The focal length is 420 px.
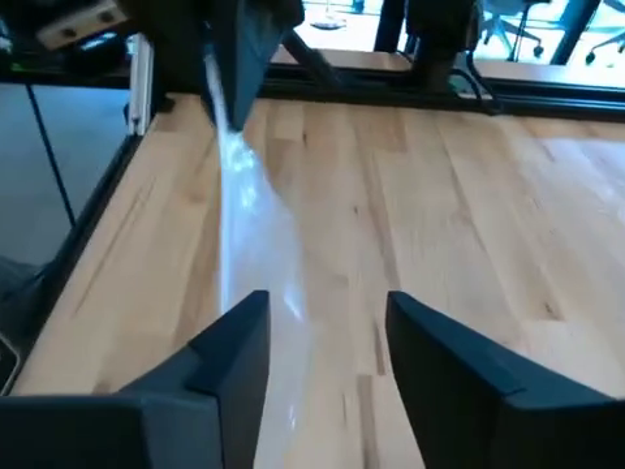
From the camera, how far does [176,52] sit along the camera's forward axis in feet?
0.492

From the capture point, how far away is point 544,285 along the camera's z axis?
0.374 m

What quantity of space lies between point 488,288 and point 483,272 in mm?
17

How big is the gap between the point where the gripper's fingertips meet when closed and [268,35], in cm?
12.9

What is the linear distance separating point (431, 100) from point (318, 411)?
0.449 m

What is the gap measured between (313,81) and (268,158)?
162 mm

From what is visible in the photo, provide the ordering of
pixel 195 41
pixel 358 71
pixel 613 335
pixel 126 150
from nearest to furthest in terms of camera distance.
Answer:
pixel 195 41, pixel 613 335, pixel 126 150, pixel 358 71

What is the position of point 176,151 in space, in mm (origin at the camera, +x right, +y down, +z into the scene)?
(-154, -93, 467)

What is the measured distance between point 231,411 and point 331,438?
22.4cm

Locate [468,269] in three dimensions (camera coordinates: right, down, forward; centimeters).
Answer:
(13.7, 3.1, 38.0)

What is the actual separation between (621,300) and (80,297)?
44.9cm

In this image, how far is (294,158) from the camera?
479 millimetres

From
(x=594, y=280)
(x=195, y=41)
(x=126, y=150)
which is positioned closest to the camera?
(x=195, y=41)

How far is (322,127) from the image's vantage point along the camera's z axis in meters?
0.531

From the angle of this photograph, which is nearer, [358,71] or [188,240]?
[188,240]

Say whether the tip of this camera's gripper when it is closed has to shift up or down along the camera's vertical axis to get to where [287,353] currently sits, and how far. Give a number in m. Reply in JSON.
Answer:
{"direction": "down", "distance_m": 0.067}

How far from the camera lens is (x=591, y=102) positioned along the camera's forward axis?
0.610 meters

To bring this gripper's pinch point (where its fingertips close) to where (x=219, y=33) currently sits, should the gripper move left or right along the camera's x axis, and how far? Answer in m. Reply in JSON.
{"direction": "left", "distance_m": 0.038}

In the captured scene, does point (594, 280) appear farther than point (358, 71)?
No

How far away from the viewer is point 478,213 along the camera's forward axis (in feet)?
1.432

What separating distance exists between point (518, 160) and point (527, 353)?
27.1 centimetres

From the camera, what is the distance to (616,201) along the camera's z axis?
0.470m

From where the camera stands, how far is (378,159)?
0.491 metres

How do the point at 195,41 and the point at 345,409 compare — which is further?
the point at 345,409

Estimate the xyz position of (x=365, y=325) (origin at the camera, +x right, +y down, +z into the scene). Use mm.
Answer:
(40, 70, 328)

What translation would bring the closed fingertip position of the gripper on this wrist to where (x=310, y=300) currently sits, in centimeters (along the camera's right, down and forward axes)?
(-0.7, 3.4, 23.0)

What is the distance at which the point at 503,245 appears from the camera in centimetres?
40.6
